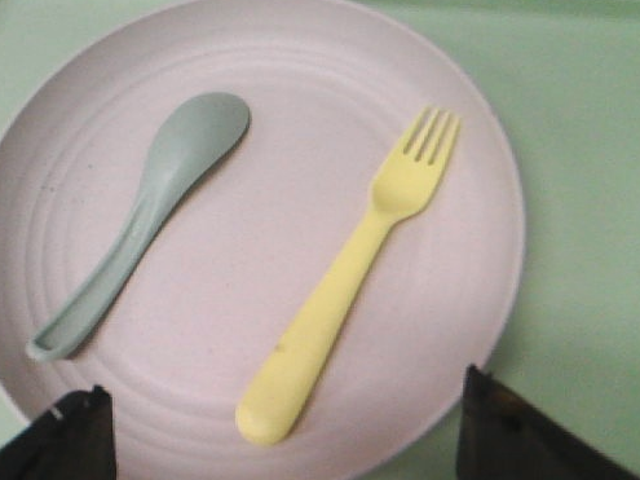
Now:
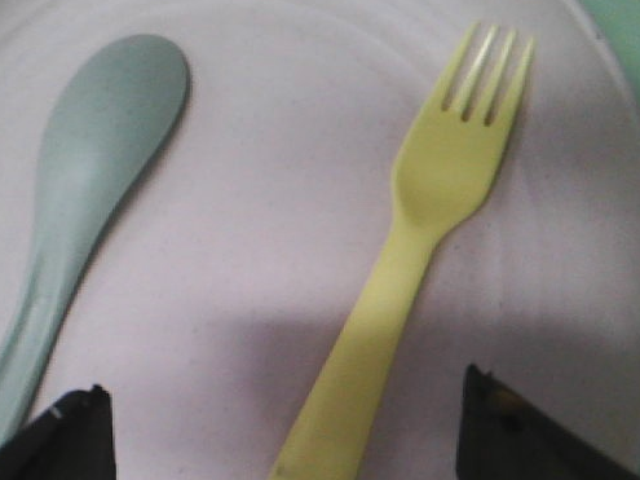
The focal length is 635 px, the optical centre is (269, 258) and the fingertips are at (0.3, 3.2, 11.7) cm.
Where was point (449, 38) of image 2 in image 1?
[411, 114]
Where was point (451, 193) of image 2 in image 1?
[405, 199]
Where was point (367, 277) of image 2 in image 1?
[347, 239]
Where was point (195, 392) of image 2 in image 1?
[227, 303]
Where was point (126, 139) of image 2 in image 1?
[205, 146]
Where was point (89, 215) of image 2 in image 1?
[174, 188]
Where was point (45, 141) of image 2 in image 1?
[152, 145]
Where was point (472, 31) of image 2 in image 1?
[424, 111]
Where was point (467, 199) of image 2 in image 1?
[414, 204]
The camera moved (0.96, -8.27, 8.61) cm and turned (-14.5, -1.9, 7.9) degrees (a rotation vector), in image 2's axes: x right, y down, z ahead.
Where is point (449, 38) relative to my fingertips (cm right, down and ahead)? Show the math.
Same point in image 1: (411, 114)
Lens distortion: small
With the camera's turn undone = (411, 114) rotated by (14.5, 1.9, -7.9) degrees = (414, -94)
Parallax in y = -94 - 38 = -132 px
Pixels from centre = -94 - 258 = -352 px
Depth = (focal length * move down - pixels from centre * move ahead) / parallax = (635 * (-8.27) - (-352) * 8.61) / (-132) = (-5251.45 - (-3030.72)) / (-132) = -2220.73 / (-132) = 16.8 cm
Right of the camera = (x - centre x) * depth / focal length = (449 - 269) * 16.8 / 635 = 4.8 cm
Down from the camera = (y - centre y) * depth / focal length = (38 - 258) * 16.8 / 635 = -5.8 cm
Offset = (right, down, depth) - fingertips = (4.8, -5.8, 16.8) - (0.3, 3.2, 11.7) = (4.5, -9.0, 5.1) cm
Between the fingers? no
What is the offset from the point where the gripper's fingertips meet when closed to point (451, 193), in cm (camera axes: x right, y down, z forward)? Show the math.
Same point in image 1: (405, 199)
Lens distortion: small
With the camera's turn undone = (405, 199) rotated by (14.5, 1.9, -7.9) degrees = (415, 7)
Parallax in y = 7 - 193 = -186 px
Pixels from centre = 7 - 258 = -251 px
Depth = (focal length * move down - pixels from centre * move ahead) / parallax = (635 * (-8.27) - (-251) * 8.61) / (-186) = (-5251.45 - (-2161.11)) / (-186) = -3090.34 / (-186) = 16.6 cm
Right of the camera = (x - centre x) * depth / focal length = (451 - 269) * 16.6 / 635 = 4.8 cm
Down from the camera = (y - centre y) * depth / focal length = (193 - 258) * 16.6 / 635 = -1.7 cm
Offset = (right, down, depth) - fingertips = (4.8, -1.7, 16.6) - (0.3, 3.2, 11.7) = (4.5, -4.9, 4.9) cm
Between the fingers? no
